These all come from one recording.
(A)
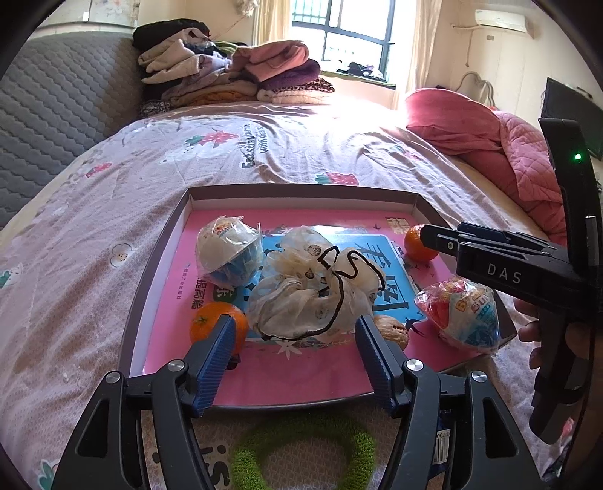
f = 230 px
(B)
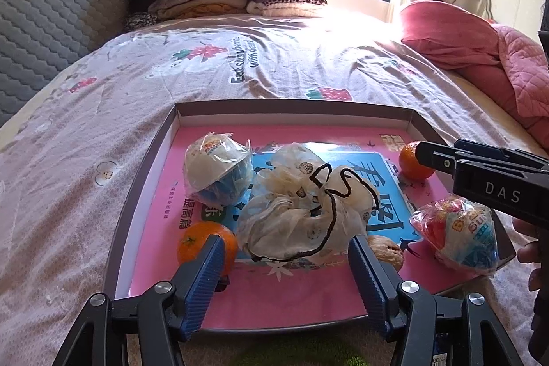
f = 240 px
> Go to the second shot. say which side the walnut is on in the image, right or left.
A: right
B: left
A
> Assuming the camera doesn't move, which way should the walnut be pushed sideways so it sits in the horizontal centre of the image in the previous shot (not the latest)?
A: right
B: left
B
